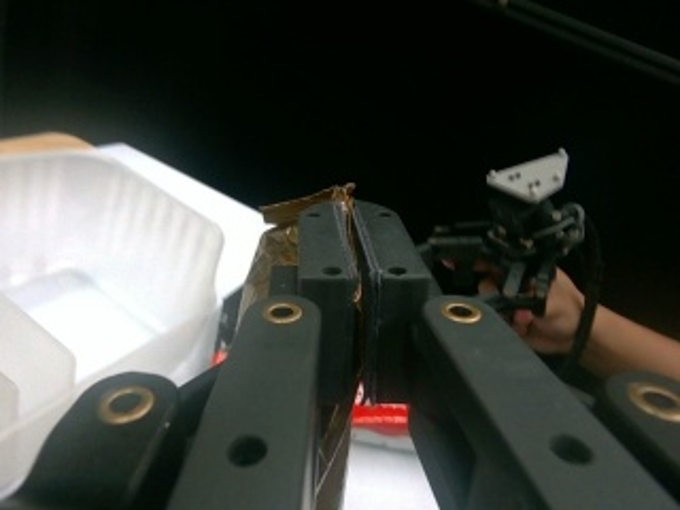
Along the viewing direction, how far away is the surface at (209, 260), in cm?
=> 30.8 cm
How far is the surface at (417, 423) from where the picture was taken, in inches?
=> 3.3 in
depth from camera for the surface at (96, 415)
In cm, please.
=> 5.6 cm
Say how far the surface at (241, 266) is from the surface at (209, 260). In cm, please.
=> 14.1 cm
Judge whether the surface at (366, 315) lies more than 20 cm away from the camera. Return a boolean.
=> false
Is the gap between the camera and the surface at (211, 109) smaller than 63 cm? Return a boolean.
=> false
